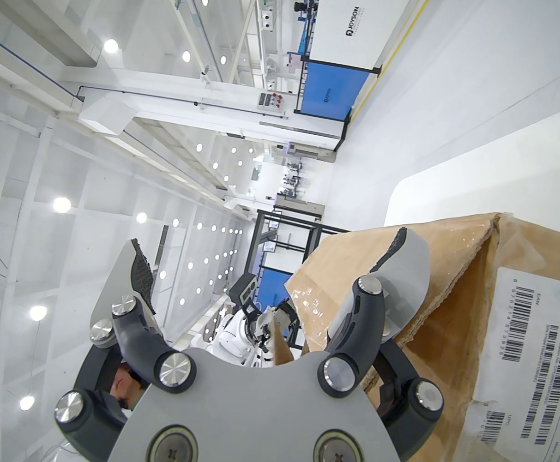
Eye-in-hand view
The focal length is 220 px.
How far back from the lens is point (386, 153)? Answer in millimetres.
Around 2193 millimetres.

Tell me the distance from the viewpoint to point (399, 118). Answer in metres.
Around 2.036 metres.

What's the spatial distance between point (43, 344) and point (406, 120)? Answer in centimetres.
Around 548.5 centimetres.

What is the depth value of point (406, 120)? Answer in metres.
Around 1.903 metres.

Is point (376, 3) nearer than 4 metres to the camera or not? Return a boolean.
True

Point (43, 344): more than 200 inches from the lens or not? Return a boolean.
False

